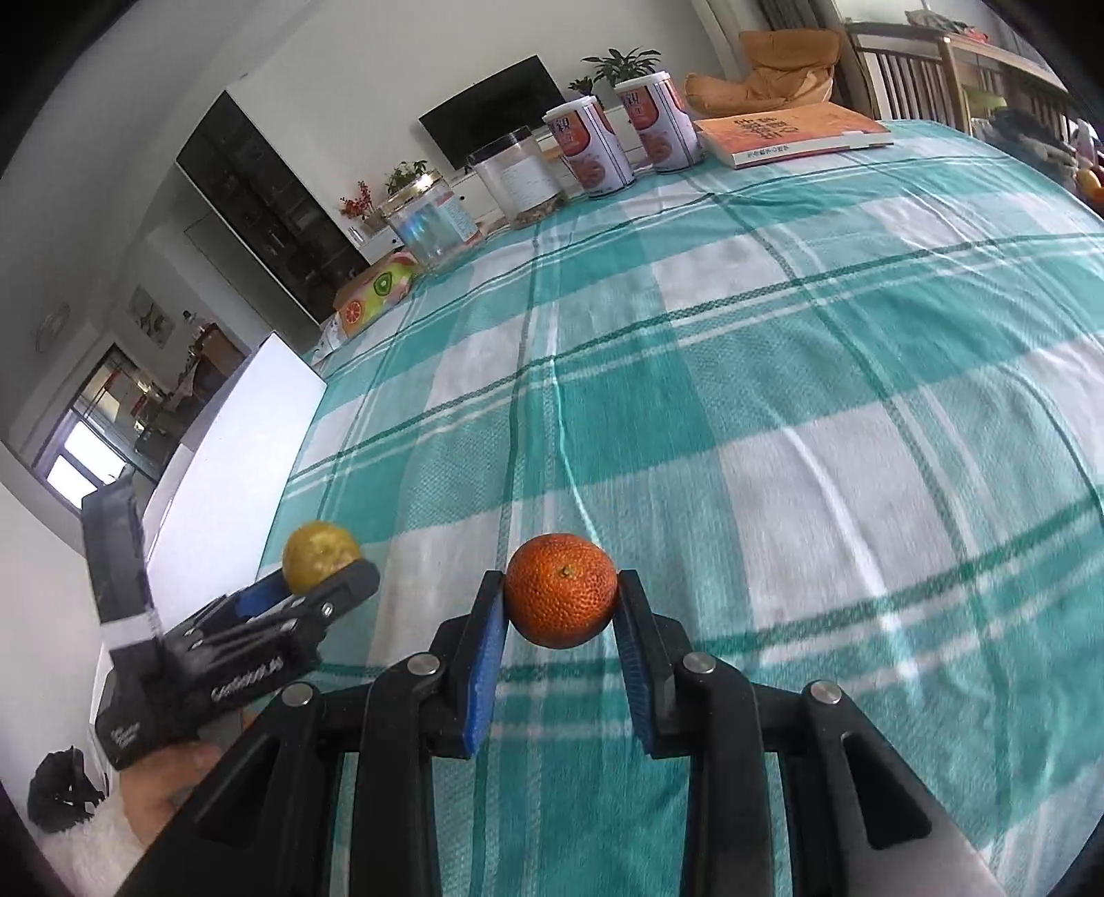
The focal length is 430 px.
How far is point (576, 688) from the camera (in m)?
0.13
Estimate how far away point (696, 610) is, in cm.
12.9
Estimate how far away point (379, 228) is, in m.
2.50
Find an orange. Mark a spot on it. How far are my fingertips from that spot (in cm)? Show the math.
Where the fingertips would meet: pixel (562, 591), depth: about 12.9 cm
Orange: pixel (561, 580), depth: about 10.5 cm
Ahead = object depth - fingertip depth = 10.5 - 12.9 = -2.4 cm
Right of the fingertips: about 0.0 cm
Down from the fingertips: about -1.0 cm
Straight-line distance = sqrt(ahead^2 + right^2 + down^2) = sqrt((-2.4)^2 + 0.0^2 + (-1.0)^2) = 2.6 cm
